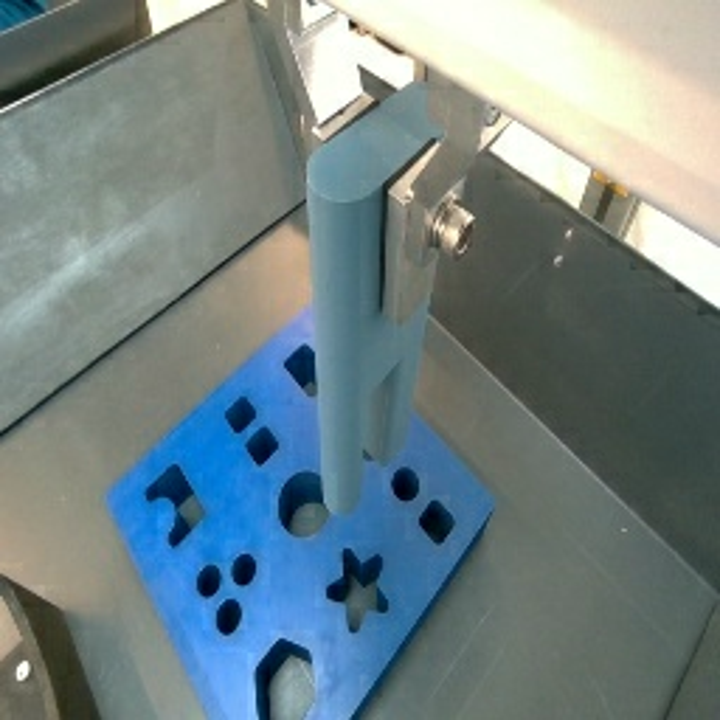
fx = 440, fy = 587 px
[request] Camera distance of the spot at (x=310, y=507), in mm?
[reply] 391
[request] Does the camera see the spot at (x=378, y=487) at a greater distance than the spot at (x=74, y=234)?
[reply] no
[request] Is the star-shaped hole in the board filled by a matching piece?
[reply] No, the star-shaped hole is empty.
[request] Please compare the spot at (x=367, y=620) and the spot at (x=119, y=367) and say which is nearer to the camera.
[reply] spot at (x=367, y=620)
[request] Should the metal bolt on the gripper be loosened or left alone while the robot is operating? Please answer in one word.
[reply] Leave
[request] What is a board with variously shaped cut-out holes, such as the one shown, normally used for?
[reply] It is normally used for practising the insertion of pieces into holes of matching shape.
